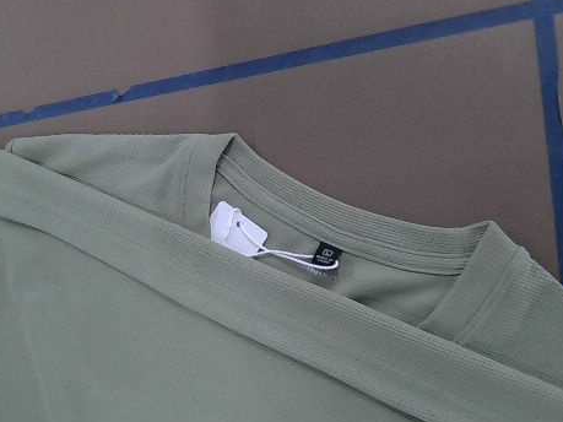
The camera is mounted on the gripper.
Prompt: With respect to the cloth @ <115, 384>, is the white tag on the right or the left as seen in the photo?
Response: right

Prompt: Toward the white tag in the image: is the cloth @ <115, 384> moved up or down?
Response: up

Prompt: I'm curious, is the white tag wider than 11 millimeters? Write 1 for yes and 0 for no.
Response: 1

